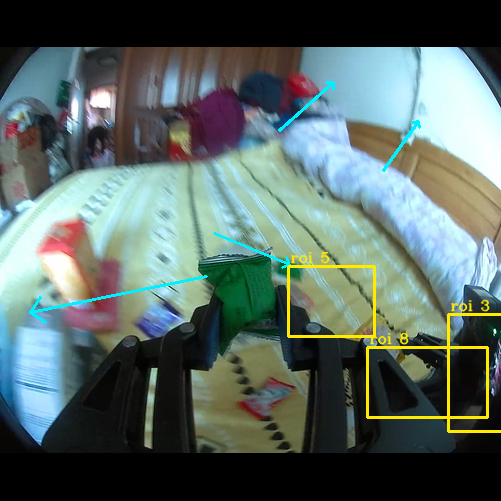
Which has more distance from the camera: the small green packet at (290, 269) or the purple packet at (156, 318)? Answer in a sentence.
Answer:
The small green packet is further away.
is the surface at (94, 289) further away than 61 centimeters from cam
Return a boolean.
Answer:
false
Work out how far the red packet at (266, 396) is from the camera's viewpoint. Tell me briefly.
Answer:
About 20.4 centimeters.
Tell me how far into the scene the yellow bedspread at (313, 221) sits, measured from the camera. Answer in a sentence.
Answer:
I'd say 63.4 centimeters.
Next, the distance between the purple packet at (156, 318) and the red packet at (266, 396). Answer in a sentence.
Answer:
It comes to 21.3 centimeters.
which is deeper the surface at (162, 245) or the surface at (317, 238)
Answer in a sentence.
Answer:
I'd go with the surface at (317, 238).
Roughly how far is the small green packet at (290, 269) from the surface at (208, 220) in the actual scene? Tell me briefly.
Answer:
Straight line: 28.6 centimeters.
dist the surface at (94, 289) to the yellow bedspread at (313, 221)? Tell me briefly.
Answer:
About 64.3 centimeters.
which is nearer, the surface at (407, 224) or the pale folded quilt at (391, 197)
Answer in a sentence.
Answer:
That would be the surface at (407, 224).
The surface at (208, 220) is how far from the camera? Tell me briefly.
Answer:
57.4 centimeters from the camera.
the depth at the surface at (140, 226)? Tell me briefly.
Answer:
Close to 48.9 centimeters.
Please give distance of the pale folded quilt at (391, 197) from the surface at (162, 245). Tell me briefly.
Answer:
approx 77.4 centimeters
